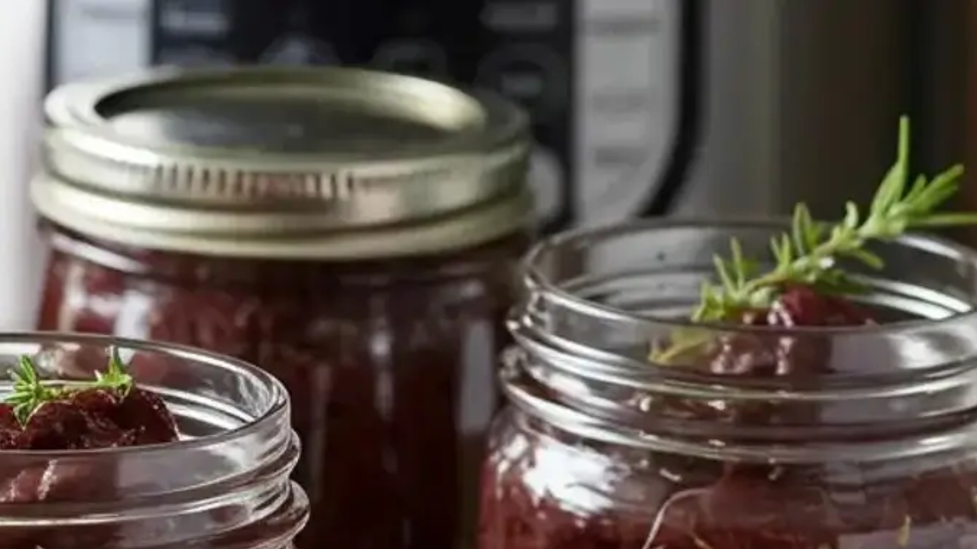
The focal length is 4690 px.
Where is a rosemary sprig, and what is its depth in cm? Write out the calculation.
Pixel: (823, 249)
Edges: (652, 356), (964, 168)
Span in the image = sqrt((964 - 652)**2 + (356 - 168)**2) = 364 px
True span ~ 5.9 cm
Distance from the camera = focal length * true span / span in the image = 4690 * 5.9 / 364 = 76.0 cm
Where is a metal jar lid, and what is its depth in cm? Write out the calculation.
Pixel: (285, 163)
Edges: (42, 156), (523, 171)
Span in the image = sqrt((523 - 42)**2 + (171 - 156)**2) = 481 px
True span ~ 8.3 cm
Distance from the camera = focal length * true span / span in the image = 4690 * 8.3 / 481 = 80.9 cm
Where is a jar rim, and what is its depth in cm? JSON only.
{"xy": [19, 489], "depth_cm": 67.6}
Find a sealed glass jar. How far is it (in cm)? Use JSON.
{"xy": [346, 331], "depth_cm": 79.4}
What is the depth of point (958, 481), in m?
0.739
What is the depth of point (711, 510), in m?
0.730
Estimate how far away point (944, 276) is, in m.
0.778
